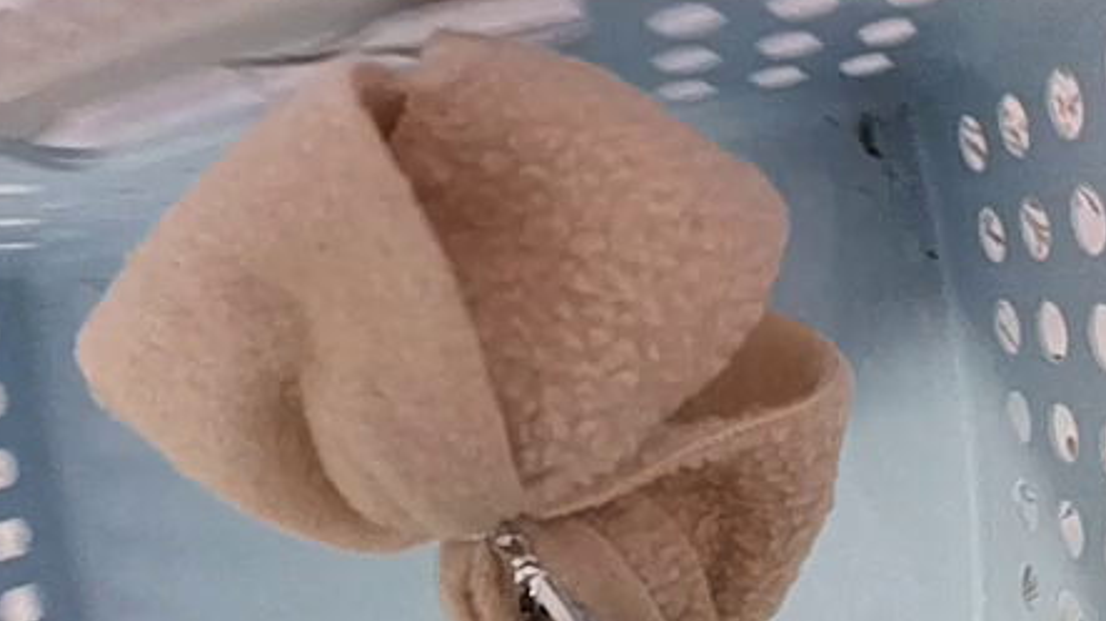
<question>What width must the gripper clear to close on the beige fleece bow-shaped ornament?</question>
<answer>5.3 centimeters</answer>
